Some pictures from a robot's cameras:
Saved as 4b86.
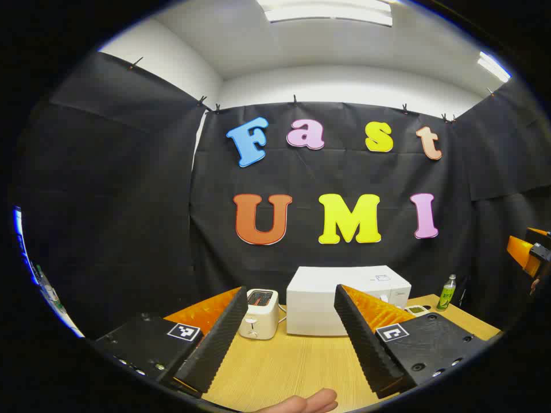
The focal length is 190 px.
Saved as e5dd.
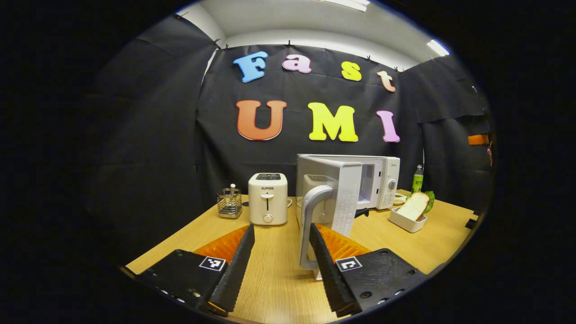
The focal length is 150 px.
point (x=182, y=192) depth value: 0.609 m
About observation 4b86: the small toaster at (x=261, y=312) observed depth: 0.462 m
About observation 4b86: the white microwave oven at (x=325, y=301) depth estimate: 0.445 m
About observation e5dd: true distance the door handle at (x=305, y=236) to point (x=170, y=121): 0.792 m
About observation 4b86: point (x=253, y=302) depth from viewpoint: 0.532 m
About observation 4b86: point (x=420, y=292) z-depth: 0.690 m
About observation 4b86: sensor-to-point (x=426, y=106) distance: 0.903 m
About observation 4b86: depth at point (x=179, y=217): 0.869 m
